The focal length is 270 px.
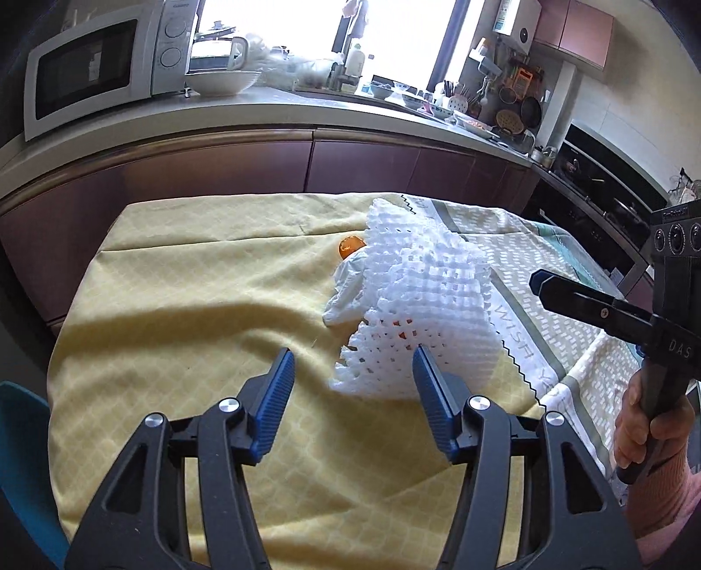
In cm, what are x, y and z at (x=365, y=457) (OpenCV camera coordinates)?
(0.7, 9.7, 12.9)

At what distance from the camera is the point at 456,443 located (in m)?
0.07

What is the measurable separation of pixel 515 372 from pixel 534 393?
0.03m

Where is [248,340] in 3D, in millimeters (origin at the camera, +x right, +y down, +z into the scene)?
(-68, 37, 163)

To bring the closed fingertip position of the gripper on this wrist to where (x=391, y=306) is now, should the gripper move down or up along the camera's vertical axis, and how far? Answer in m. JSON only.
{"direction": "up", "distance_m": 0.023}

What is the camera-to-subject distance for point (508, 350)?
0.22 meters

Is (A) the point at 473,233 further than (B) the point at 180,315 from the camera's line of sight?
Yes

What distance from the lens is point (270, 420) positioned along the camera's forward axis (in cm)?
8.1

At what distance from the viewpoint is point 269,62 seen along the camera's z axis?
0.67 m

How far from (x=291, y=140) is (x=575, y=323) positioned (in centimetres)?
57.8

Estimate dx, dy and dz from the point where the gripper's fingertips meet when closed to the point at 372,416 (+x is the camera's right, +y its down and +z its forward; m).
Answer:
(0.012, 0.044, 0.017)

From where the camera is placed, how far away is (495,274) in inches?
12.04

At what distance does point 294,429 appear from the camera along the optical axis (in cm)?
13.2

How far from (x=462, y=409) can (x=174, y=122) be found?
49.6 cm

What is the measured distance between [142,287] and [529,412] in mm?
326

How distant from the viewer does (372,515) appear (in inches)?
3.96

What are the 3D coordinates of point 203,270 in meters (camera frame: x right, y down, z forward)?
(-0.120, -0.010, 0.193)

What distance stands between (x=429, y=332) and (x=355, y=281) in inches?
2.48

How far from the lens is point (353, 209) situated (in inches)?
12.23

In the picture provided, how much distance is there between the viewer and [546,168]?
1.37 m

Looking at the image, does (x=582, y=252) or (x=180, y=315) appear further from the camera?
(x=582, y=252)

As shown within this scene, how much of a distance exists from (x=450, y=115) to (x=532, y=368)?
1.28 metres

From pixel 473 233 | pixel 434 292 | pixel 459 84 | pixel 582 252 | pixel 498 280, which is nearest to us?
pixel 434 292

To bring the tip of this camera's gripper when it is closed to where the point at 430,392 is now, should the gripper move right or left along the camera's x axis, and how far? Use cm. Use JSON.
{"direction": "right", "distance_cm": 2.9}

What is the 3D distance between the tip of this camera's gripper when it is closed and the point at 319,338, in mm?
52

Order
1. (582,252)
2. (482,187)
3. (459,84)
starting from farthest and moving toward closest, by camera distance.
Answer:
(459,84) > (482,187) > (582,252)

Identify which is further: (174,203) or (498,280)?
(498,280)
